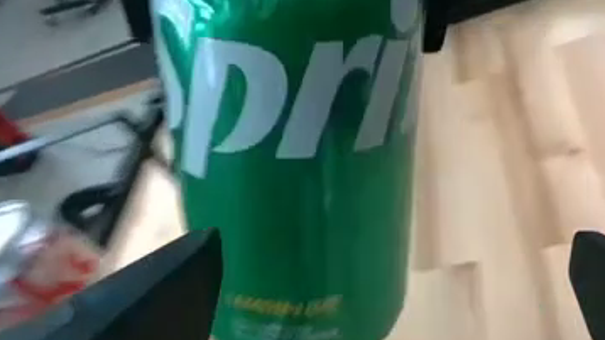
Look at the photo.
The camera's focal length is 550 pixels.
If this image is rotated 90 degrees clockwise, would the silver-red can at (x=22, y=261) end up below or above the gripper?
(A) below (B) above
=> B
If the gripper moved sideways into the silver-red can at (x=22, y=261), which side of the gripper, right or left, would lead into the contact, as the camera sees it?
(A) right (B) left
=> B
